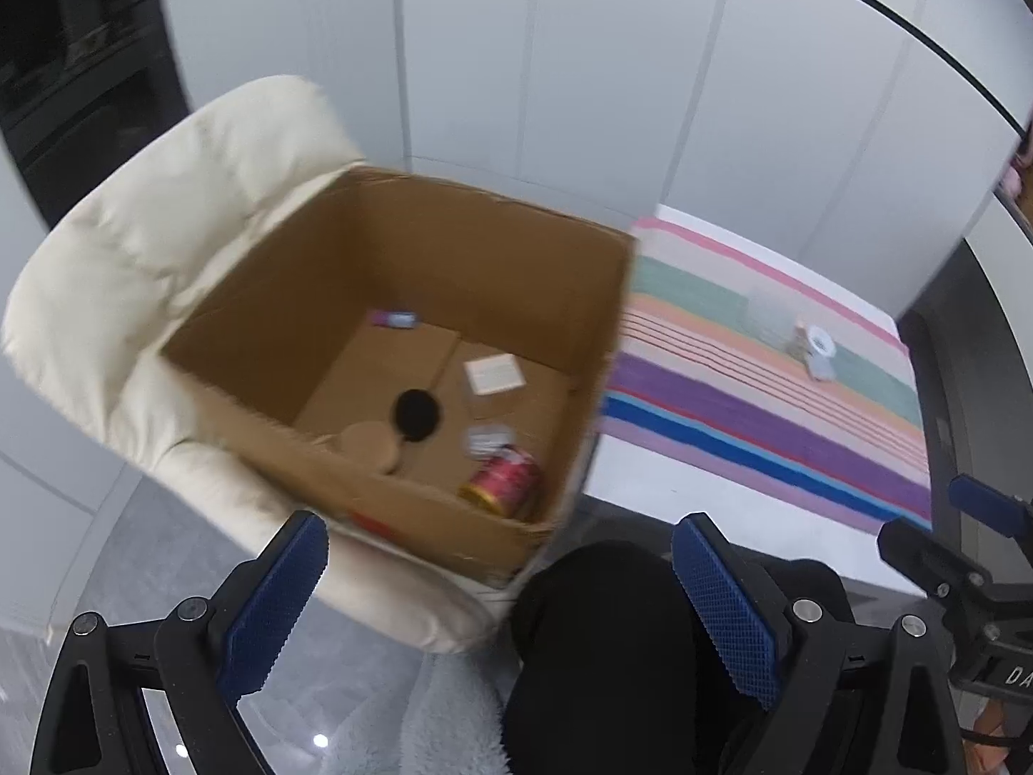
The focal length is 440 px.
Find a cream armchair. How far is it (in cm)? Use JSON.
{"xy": [145, 227], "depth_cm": 33.1}
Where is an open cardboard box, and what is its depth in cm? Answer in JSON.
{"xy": [273, 313], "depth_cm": 37.1}
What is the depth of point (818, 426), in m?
0.464
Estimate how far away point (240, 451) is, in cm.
34.8
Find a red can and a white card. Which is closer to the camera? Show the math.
Red can: pixel (502, 481), depth: about 39.8 cm
White card: pixel (495, 373), depth: about 45.9 cm
Compare the depths: 39.8 < 45.9
Answer: red can
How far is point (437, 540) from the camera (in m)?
0.299
